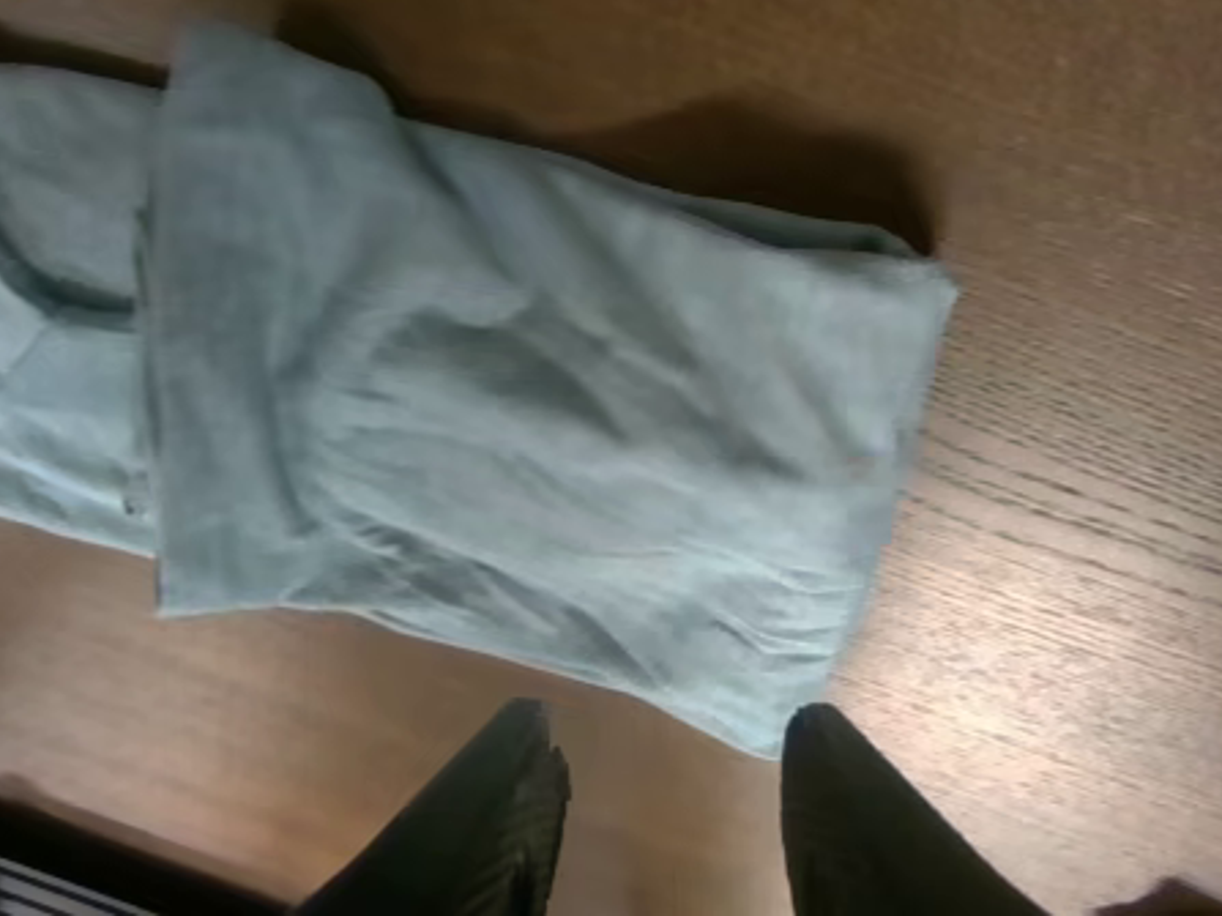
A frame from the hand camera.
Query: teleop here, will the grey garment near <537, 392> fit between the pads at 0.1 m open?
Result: Nope
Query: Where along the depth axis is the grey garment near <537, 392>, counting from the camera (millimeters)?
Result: 236 mm
